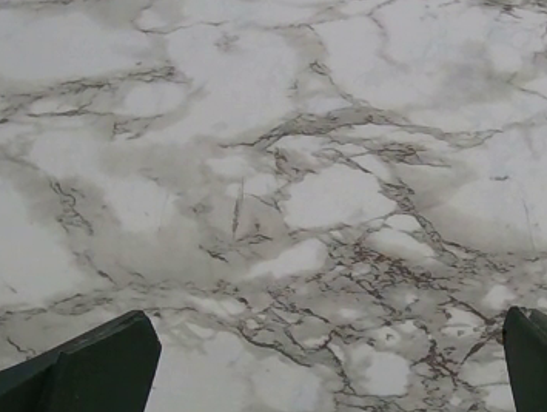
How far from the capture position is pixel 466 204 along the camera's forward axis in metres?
0.312

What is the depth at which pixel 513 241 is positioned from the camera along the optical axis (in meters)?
0.298

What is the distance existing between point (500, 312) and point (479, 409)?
49 millimetres

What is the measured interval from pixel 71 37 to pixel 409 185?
0.757 feet

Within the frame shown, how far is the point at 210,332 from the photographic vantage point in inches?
11.22

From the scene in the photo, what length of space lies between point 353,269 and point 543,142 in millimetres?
137

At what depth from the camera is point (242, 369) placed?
0.899 ft

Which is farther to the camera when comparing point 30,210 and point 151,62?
point 151,62

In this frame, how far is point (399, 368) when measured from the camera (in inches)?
10.53

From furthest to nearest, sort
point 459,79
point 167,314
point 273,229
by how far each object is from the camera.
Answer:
point 459,79 → point 273,229 → point 167,314

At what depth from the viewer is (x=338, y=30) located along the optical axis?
39.0 centimetres

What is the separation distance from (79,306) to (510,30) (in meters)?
0.306

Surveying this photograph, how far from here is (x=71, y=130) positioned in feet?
1.177

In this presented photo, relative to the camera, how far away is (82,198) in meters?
0.333

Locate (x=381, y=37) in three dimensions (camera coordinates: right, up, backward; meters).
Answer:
(0.069, 0.106, -0.384)

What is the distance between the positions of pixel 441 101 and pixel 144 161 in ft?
0.568

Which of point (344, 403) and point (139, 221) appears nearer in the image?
point (344, 403)

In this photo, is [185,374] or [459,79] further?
[459,79]

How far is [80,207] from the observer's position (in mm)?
330

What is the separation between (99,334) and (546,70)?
1.082ft

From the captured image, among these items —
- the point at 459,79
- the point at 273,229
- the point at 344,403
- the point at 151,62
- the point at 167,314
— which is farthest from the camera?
the point at 151,62

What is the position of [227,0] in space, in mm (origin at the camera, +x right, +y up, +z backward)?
(-29, 133, -411)

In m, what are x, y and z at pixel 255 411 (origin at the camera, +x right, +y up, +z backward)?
(-0.008, -0.090, -0.263)
